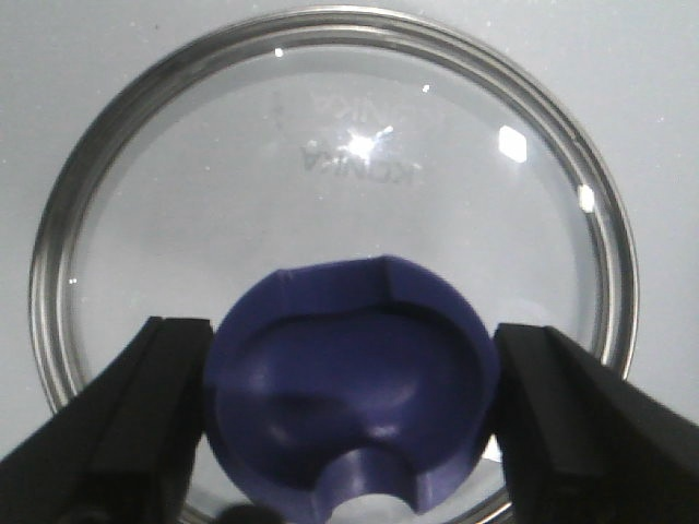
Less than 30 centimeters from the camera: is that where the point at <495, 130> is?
Yes.
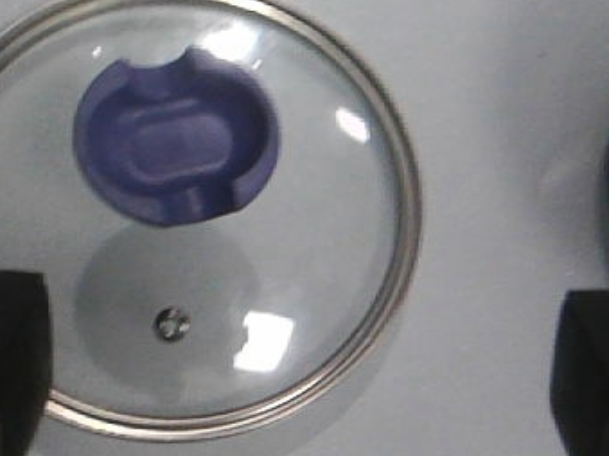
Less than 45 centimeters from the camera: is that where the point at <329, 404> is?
Yes.
